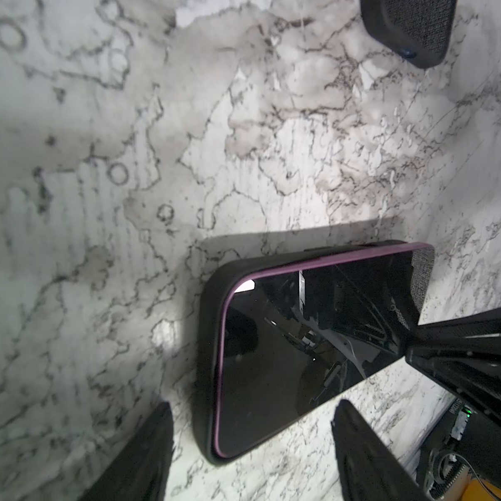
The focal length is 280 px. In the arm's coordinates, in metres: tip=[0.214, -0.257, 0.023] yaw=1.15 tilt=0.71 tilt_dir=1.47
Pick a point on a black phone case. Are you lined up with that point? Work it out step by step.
Black phone case: pixel (207, 347)
Going straight down, the gripper lands at: (233, 404)
Error right in the picture ≈ -0.007 m
Error up in the picture ≈ 0.022 m
Picture right, in the arm's axes = (cos(yaw), sin(yaw)) = (cos(1.15), sin(1.15)) = (0.408, 0.913)
Picture up, in the arm's axes = (-sin(yaw), cos(yaw)) = (-0.913, 0.408)
Move = error right × picture right + error up × picture up = -0.007 × (0.408, 0.913) + 0.022 × (-0.913, 0.408) = (-0.023, 0.003) m
Goal = tip + move = (0.214, -0.257) + (-0.023, 0.003) = (0.191, -0.254) m
Distance to move = √((-0.023)² + 0.003²) = 0.023 m
Lined up (within 0.02 m)? 0.023 ≥ 0.02, so no
